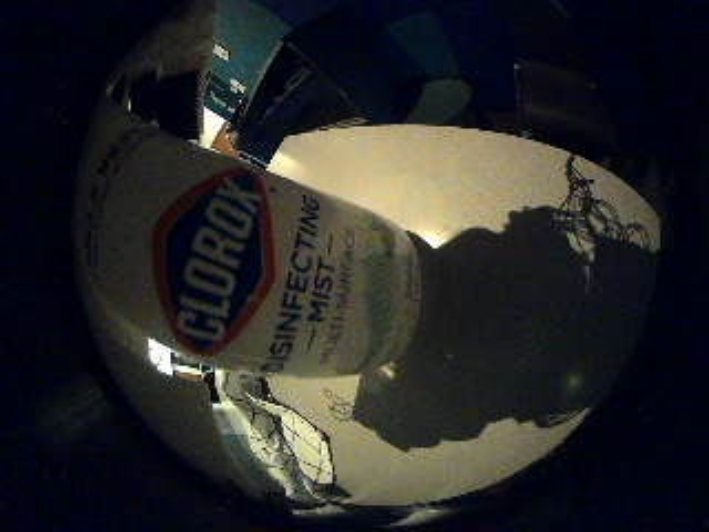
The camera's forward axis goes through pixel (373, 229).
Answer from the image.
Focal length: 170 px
Of the two, the spot at <446, 318> and the spot at <258, 111>, which one is farther back?
spot at <258, 111>

Camera-to-spot at <508, 169> range (m)?
0.099

What distance separates the spot at <457, 282> from the spot at <492, 156> (m)?
0.101

how much farther is the spot at <426, 85> compared to the spot at <457, 282>
Measure in m.
0.785

camera distance: the spot at <473, 309> less than the spot at <492, 156>?
yes

How long would a straight line from the spot at <508, 169> to the spot at <473, 309> be (m)?
0.102

